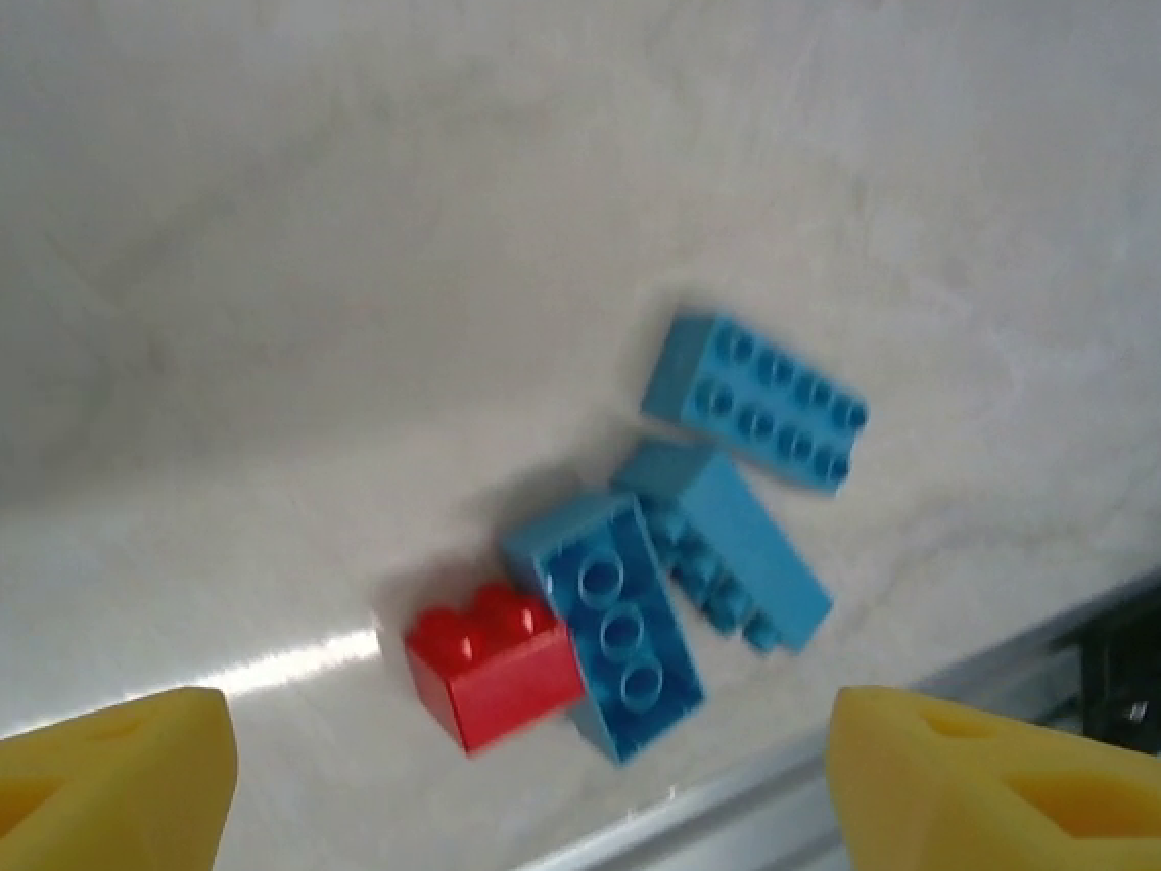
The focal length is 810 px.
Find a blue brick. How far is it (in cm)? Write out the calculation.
Pixel: (720, 544)
Opposite edges: (646, 440), (796, 651)
Apparent size = √((796 − 646)² + (651 − 440)²) = 259 px
True size ≈ 7.1 cm
Depth = focal length × true size ÷ apparent size = 810 × 7.1 ÷ 259 = 22.2 cm
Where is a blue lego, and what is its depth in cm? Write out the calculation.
Pixel: (724, 383)
Opposite edges: (736, 449), (782, 350)
Apparent size = √((782 − 736)² + (449 − 350)²) = 109 px
True size ≈ 3.0 cm
Depth = focal length × true size ÷ apparent size = 810 × 3.0 ÷ 109 = 22.3 cm
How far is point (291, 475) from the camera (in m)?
0.185
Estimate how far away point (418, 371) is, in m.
0.197
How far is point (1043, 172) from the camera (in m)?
0.303
